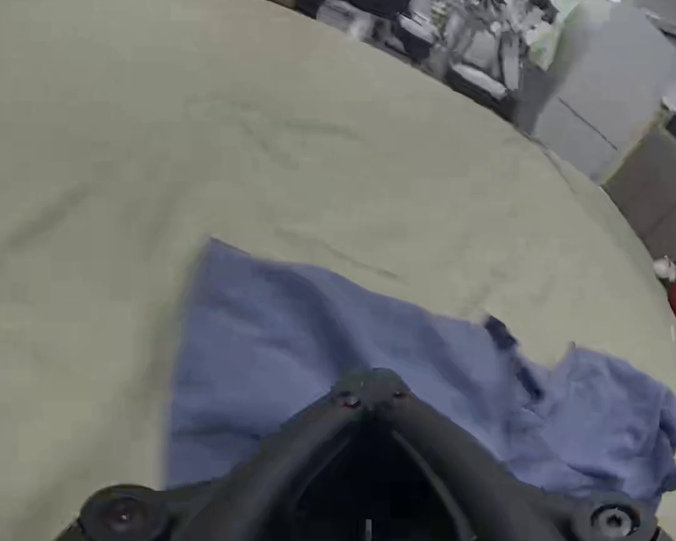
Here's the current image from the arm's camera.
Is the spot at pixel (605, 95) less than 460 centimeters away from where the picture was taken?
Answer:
Yes
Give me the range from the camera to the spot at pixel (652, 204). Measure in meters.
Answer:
Around 0.862 meters
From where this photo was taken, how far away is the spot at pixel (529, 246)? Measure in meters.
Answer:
Around 0.477 meters
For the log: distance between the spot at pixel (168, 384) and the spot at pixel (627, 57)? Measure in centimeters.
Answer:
Around 379.9 centimeters
